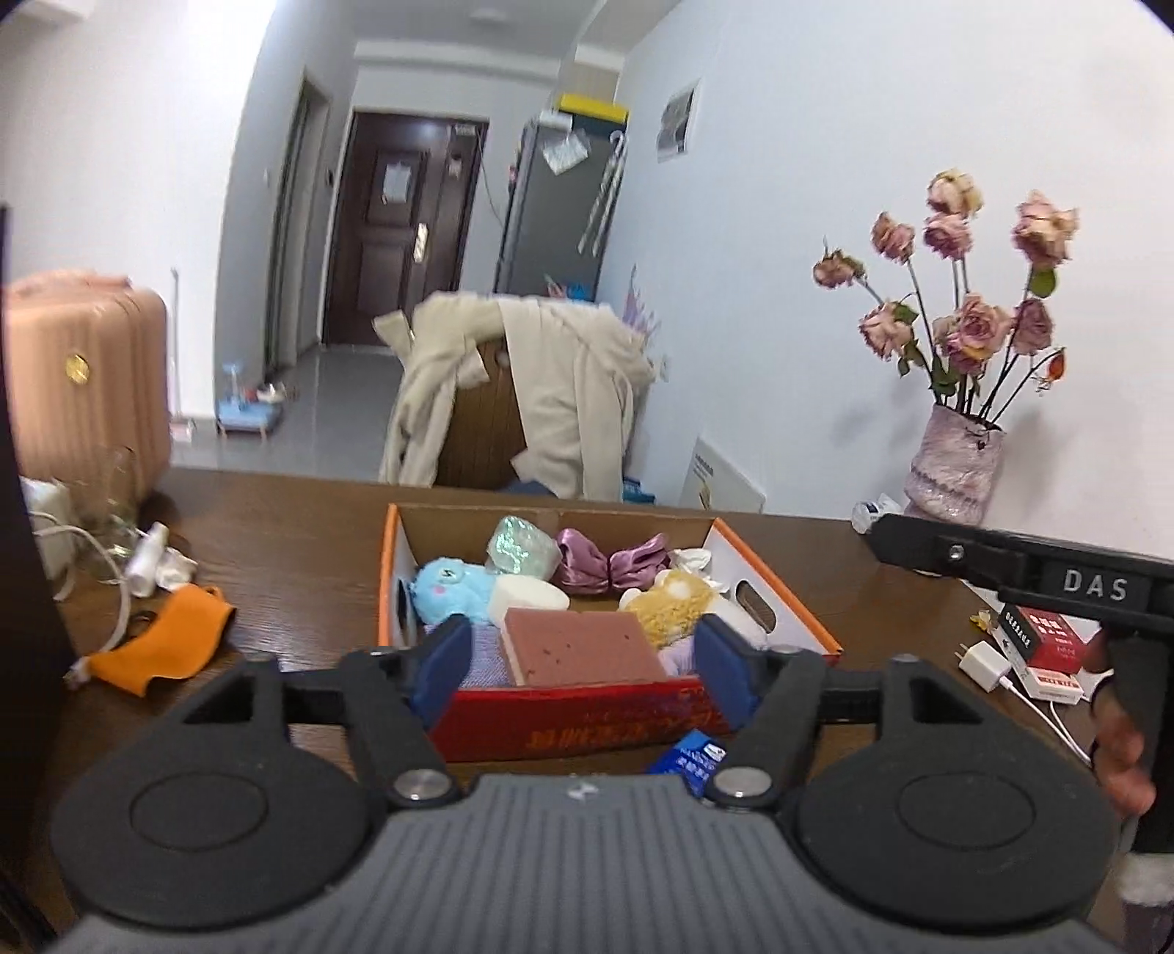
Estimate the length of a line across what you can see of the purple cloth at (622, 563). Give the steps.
Physical span ~ 9.9 cm
Edge pixels: (562, 561), (668, 566)
Apparent span = sqrt((668 - 562)**2 + (566 - 561)**2) = 106 px
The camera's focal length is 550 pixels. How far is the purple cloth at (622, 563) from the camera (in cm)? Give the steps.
Depth = focal length * physical span / apparent span = 550 * 9.9 / 106 = 51.4 cm
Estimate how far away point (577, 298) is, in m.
2.784
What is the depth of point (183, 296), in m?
1.974
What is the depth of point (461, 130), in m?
3.704
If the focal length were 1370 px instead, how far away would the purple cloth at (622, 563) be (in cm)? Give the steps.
Depth = focal length * physical span / apparent span = 1370 * 9.9 / 106 = 128.0 cm
